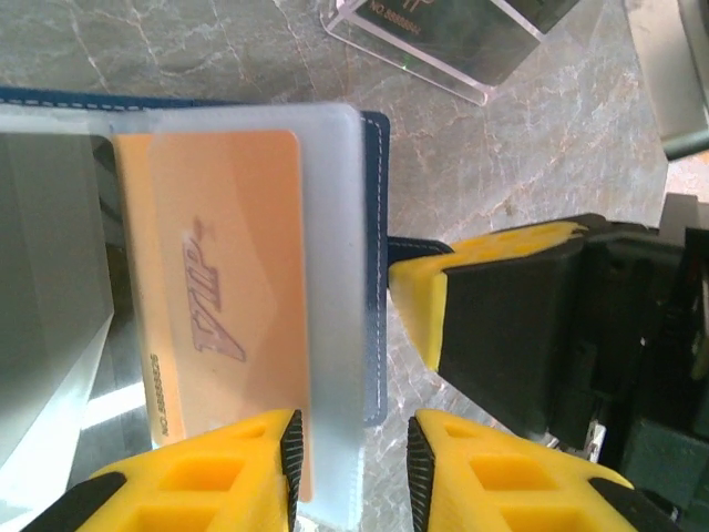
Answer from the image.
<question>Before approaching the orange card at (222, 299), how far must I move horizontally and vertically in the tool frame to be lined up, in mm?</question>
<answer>31 mm to the left, 20 mm up.</answer>
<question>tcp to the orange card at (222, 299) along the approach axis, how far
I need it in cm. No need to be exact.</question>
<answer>2 cm.</answer>
